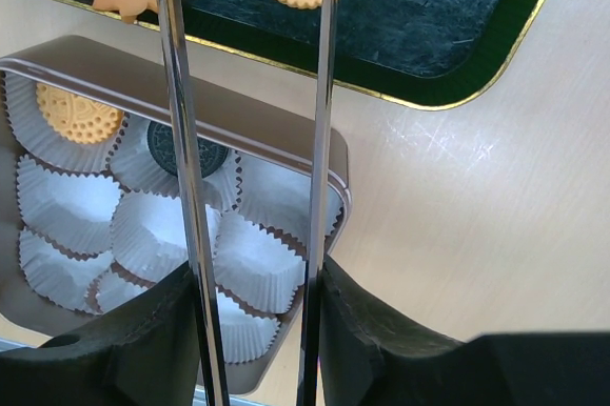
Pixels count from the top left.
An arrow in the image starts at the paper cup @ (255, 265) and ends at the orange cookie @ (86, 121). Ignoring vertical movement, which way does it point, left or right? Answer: left
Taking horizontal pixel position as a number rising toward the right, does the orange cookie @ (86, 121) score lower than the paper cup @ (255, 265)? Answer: yes
